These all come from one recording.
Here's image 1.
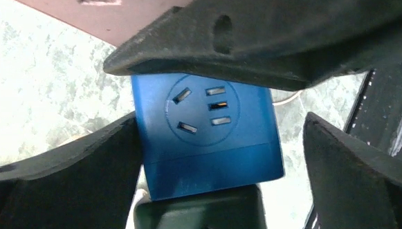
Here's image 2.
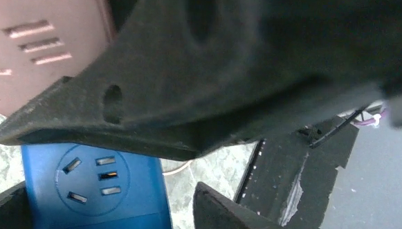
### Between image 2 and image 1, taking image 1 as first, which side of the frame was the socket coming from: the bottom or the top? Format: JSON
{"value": "the top"}

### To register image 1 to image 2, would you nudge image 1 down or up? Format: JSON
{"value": "down"}

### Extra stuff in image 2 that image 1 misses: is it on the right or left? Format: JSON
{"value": "right"}

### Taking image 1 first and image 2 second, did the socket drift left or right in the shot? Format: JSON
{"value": "left"}

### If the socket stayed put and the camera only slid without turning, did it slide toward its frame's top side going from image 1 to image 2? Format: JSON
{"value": "yes"}

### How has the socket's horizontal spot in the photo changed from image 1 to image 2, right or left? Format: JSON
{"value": "left"}

